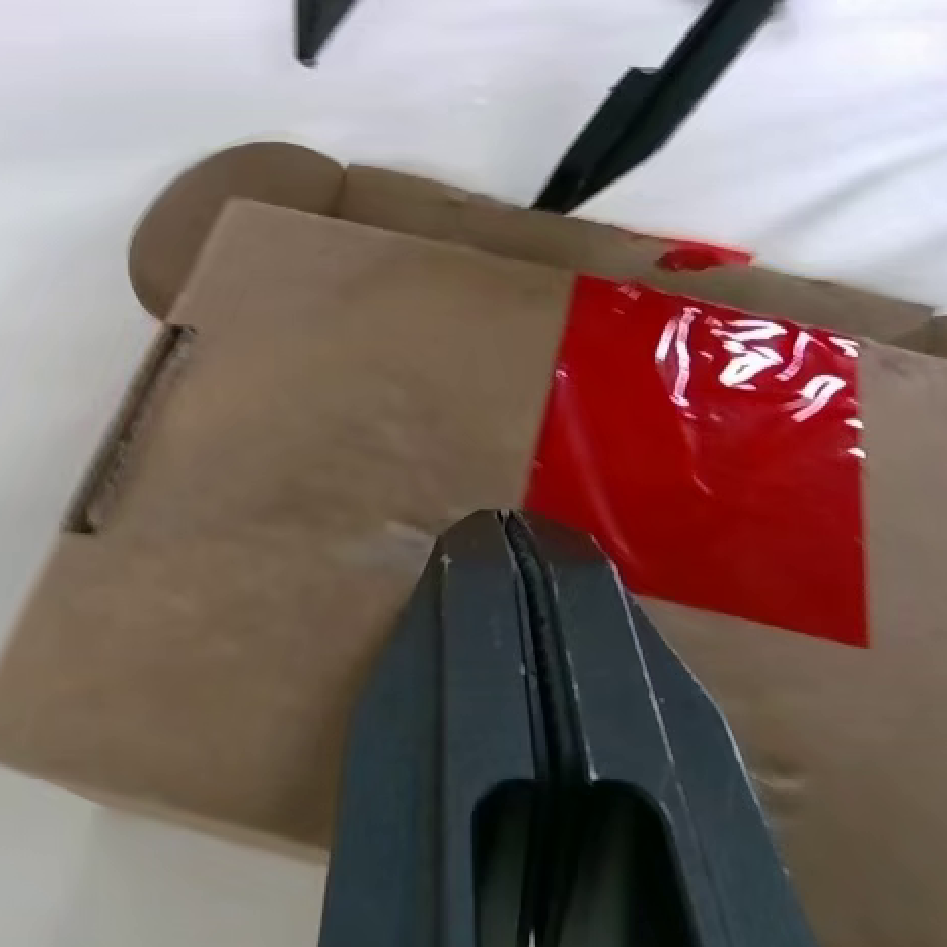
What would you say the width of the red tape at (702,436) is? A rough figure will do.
The real width of the red tape at (702,436) is roughly 4 cm.
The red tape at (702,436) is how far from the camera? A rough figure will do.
The camera is separated from the red tape at (702,436) by 11 cm.
